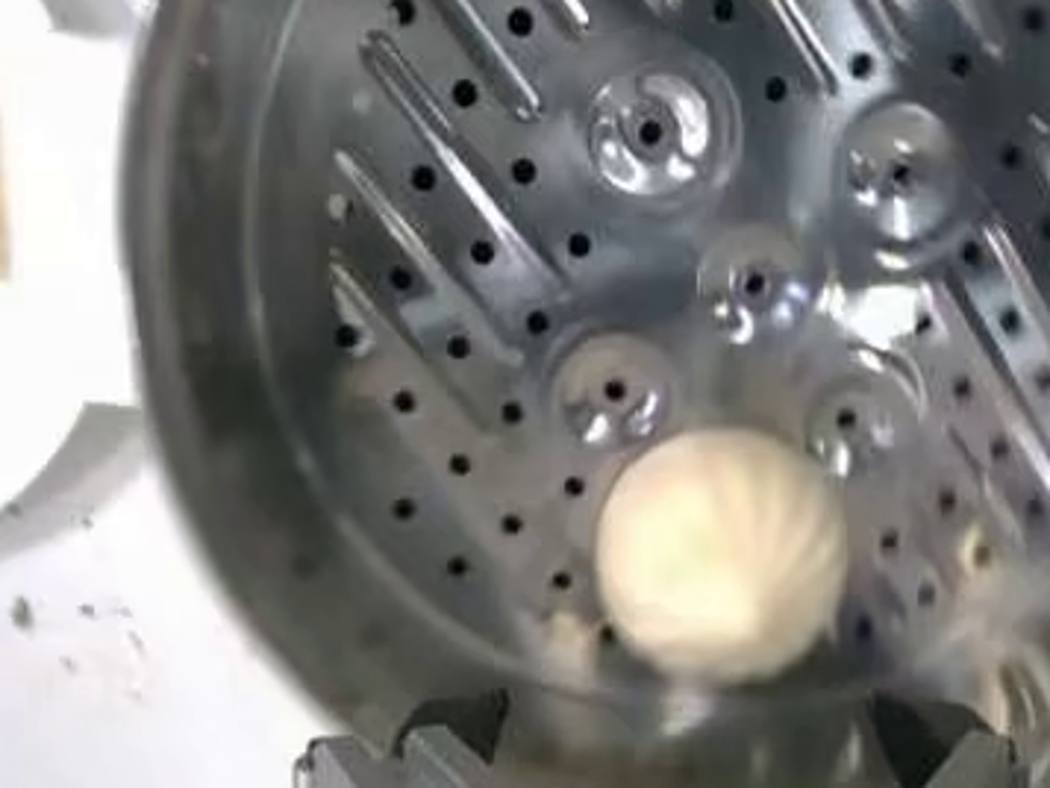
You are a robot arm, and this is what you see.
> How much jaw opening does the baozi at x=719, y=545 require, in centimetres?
7.0
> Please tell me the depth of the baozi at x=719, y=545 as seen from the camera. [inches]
10.3
